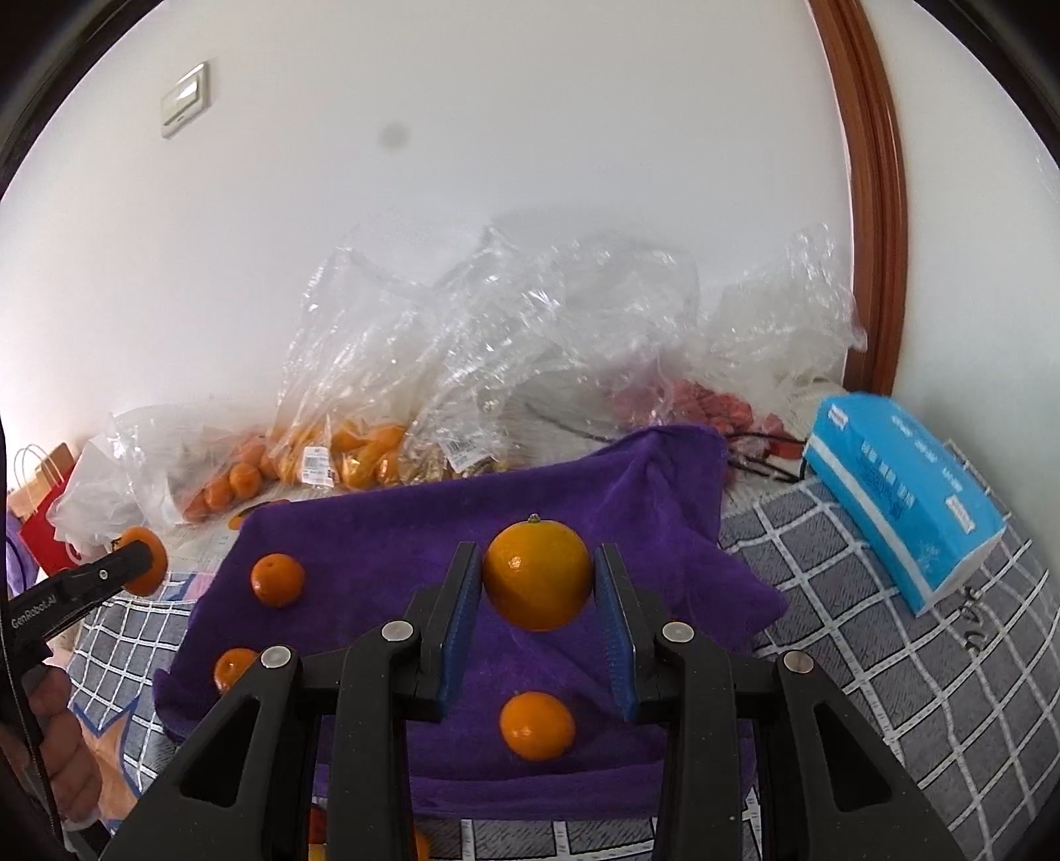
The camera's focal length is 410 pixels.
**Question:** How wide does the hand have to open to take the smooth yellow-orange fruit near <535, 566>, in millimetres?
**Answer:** 31

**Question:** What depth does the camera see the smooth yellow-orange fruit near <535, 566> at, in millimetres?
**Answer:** 106

